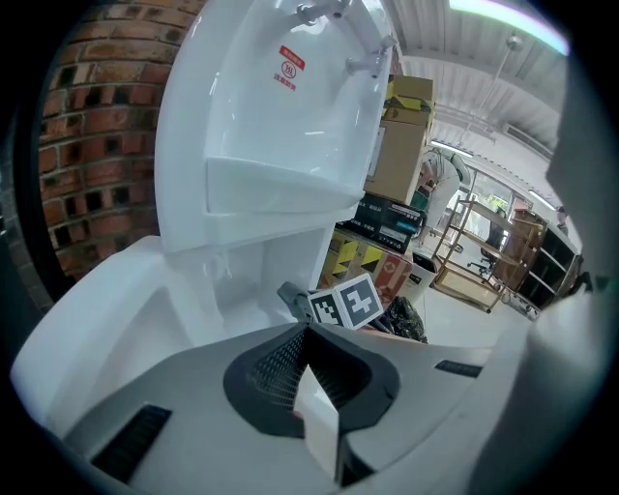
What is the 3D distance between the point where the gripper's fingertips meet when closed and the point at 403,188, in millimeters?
388

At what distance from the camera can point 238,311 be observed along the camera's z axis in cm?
37.7

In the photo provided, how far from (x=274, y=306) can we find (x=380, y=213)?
45.1cm

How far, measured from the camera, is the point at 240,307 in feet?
1.246

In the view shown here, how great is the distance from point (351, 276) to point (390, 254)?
0.146 metres

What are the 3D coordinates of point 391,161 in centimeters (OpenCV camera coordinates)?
(22.5, -22.9, 34.3)

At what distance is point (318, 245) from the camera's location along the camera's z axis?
1.110ft

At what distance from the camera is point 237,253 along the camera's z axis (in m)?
0.328

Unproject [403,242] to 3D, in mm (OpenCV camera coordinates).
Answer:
(283, -6, 397)

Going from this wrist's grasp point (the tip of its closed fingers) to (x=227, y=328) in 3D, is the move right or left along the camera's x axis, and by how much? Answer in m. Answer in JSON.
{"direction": "left", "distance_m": 0.241}

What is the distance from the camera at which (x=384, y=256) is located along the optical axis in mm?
403

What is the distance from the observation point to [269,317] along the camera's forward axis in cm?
43.0

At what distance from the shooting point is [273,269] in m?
0.418

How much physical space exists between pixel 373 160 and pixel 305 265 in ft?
1.179

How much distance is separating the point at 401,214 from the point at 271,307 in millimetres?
499

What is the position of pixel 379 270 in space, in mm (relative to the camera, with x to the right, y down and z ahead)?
(211, 79, 416)

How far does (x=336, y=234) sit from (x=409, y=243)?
23.8 cm

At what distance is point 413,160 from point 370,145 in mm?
185

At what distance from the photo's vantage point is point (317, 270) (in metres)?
0.367

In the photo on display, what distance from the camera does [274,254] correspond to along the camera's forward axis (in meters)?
0.406
